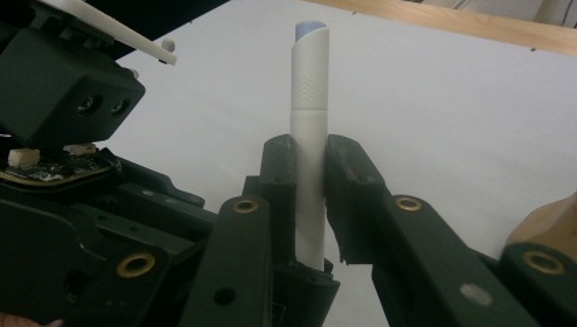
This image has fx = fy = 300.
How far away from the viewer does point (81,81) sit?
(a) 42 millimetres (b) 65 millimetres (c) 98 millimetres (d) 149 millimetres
c
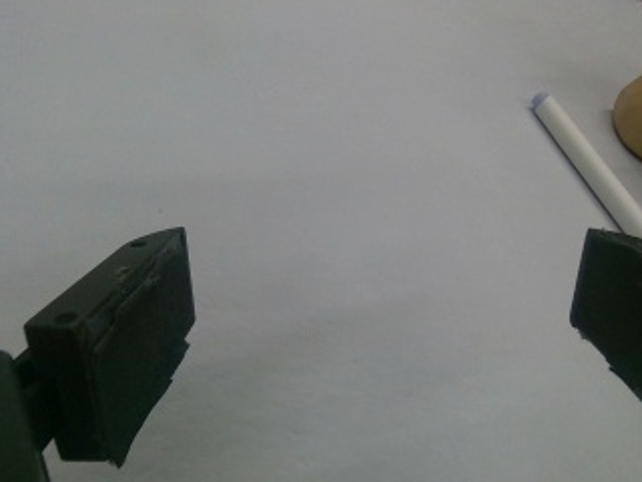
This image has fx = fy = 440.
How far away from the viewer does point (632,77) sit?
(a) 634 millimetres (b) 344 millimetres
b
